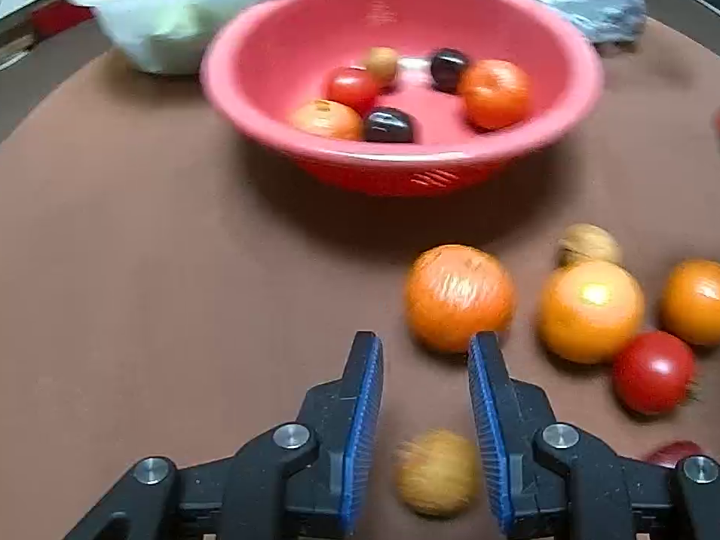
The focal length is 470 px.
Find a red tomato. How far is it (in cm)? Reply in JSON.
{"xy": [654, 366], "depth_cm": 14.6}
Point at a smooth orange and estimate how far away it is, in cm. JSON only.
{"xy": [591, 305], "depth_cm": 15.3}
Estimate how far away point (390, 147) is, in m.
0.161
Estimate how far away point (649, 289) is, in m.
0.196
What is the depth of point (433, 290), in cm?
15.7
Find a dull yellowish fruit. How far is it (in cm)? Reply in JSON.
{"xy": [436, 465], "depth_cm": 12.6}
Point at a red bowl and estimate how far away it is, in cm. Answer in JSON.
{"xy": [273, 57], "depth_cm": 24.3}
